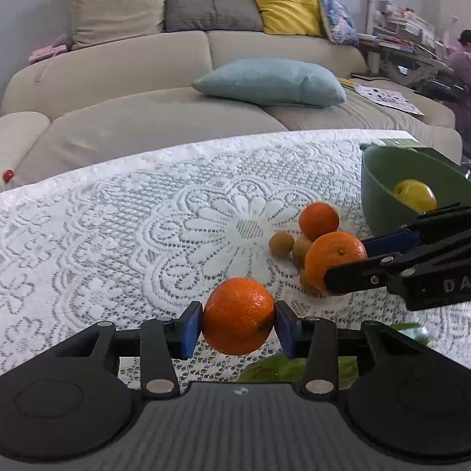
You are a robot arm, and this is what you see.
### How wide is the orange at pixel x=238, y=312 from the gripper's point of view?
38 millimetres

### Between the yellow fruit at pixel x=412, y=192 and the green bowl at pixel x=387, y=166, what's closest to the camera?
the yellow fruit

